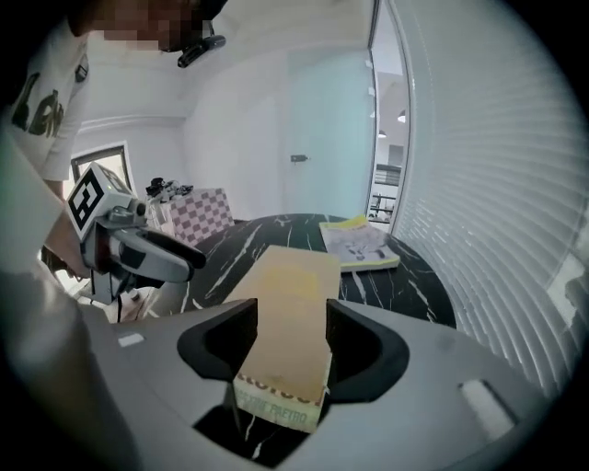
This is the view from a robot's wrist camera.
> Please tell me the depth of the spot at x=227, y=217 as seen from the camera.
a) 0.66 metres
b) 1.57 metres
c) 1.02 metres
b)
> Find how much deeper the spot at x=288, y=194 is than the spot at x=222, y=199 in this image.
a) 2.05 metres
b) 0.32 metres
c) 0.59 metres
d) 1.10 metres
b)
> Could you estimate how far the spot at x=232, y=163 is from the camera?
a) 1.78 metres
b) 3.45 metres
a)
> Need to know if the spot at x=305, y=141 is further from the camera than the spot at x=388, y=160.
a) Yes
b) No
b)
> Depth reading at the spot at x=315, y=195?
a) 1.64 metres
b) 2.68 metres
a)
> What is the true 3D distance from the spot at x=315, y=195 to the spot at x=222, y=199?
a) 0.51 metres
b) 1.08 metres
b)
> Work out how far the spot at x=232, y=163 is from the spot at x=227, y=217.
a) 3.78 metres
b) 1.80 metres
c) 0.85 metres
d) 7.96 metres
c)
